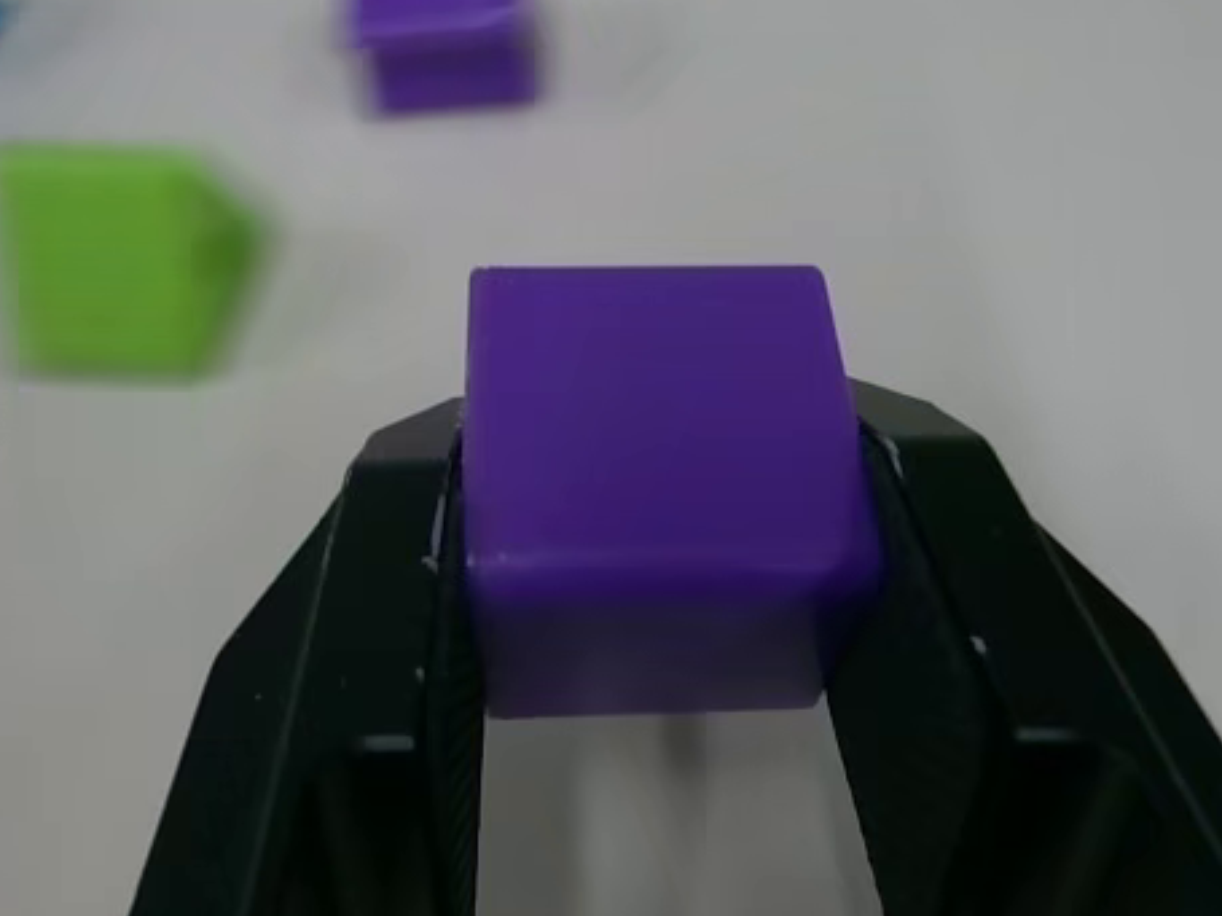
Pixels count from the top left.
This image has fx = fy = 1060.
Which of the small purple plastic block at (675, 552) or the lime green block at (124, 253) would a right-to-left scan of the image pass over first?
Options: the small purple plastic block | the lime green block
the small purple plastic block
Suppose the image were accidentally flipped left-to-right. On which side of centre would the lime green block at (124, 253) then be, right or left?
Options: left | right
right
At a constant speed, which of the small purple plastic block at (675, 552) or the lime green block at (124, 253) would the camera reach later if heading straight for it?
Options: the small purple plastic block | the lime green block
the lime green block
